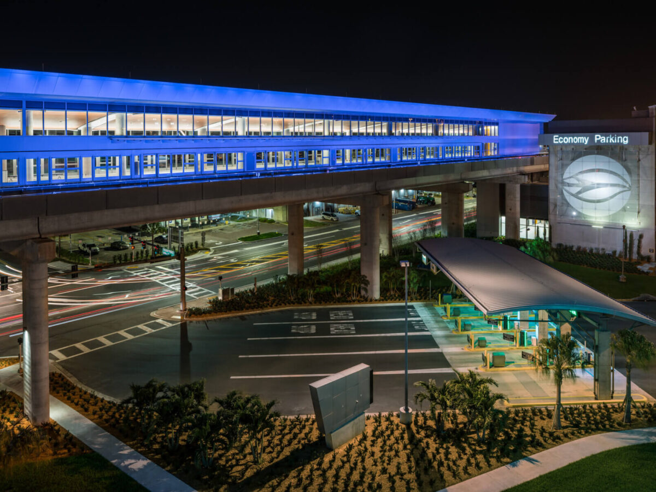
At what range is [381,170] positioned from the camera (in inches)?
1638

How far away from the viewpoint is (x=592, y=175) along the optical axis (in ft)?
181

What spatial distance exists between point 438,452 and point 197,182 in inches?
687

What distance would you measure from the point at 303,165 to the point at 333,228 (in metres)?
28.8

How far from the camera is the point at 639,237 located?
5225 cm

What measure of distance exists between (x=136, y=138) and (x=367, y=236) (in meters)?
16.9

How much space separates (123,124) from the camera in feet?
115

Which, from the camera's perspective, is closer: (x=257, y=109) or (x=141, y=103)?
(x=141, y=103)

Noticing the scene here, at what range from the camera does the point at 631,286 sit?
44.7m

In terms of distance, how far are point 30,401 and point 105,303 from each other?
19.9 metres

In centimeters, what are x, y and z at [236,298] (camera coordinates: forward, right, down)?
(3997, -627, 360)

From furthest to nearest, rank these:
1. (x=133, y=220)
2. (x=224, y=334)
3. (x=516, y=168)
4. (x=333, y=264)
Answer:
(x=516, y=168)
(x=333, y=264)
(x=224, y=334)
(x=133, y=220)

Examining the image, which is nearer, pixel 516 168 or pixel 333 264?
pixel 333 264

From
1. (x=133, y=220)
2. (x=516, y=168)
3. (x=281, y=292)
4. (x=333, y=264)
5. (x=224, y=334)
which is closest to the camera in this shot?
(x=133, y=220)

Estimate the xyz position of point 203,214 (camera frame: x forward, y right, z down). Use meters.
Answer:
(30.31, -6.53, -1.67)

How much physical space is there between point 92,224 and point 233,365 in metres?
9.69

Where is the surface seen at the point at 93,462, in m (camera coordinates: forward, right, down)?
(19.41, -7.85, 7.23)

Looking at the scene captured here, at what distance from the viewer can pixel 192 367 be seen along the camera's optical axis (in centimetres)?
2872

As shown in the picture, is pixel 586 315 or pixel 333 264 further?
pixel 333 264

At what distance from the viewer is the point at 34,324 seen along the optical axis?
22469 millimetres

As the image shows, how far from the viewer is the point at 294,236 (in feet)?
156

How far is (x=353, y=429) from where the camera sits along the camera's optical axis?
21.2m

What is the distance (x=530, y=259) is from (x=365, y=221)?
1168 centimetres
